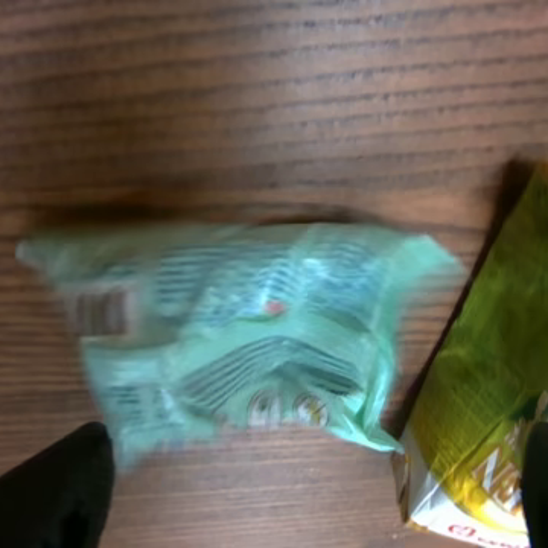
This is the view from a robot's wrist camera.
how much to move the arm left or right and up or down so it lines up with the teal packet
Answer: left: 0.02 metres, up: 0.00 metres
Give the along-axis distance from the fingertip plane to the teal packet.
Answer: ~0.05 metres
